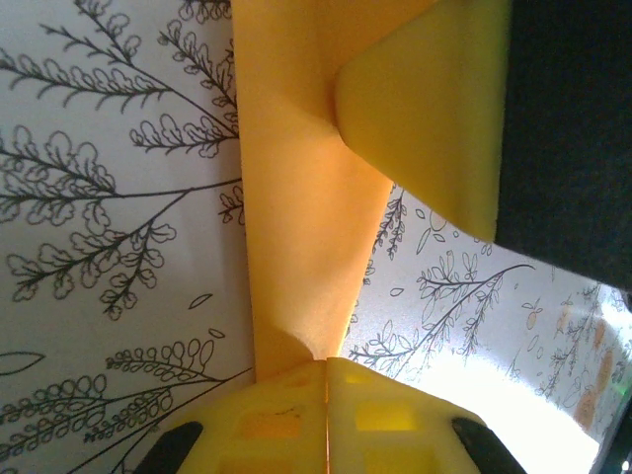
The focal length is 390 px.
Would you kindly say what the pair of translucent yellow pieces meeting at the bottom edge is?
The gripper's fingers

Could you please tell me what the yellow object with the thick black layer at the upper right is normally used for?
Scrubbing and cleaning, such as dishes

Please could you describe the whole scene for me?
A pale surface printed with dark line drawings of leafy branches fills the background, with bright light at the lower right. A smooth orange strip-like object runs down the middle, and a yellow and black object that looks like a scrubbing sponge is at the upper right. Two yellow gripper fingers come in from the bottom.

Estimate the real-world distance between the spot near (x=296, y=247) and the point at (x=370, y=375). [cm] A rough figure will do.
3

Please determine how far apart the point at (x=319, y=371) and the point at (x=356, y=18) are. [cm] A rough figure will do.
7

